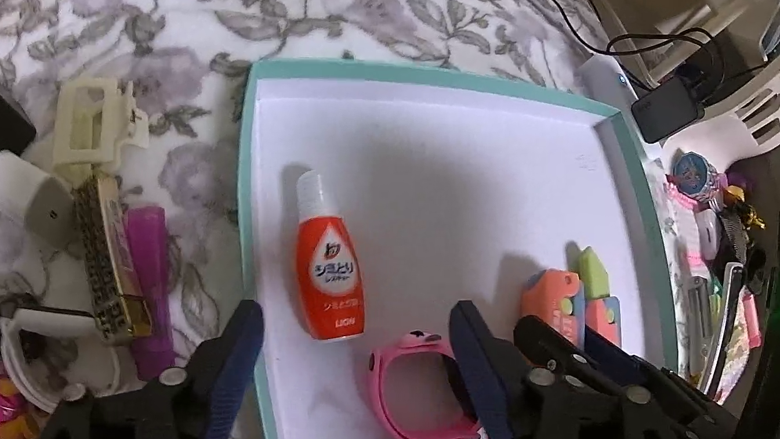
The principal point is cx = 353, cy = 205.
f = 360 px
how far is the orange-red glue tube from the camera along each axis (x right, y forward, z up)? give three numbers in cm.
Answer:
-1.1, 14.6, -2.1
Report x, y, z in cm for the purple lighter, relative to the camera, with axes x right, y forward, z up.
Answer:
-8.7, 12.9, -6.0
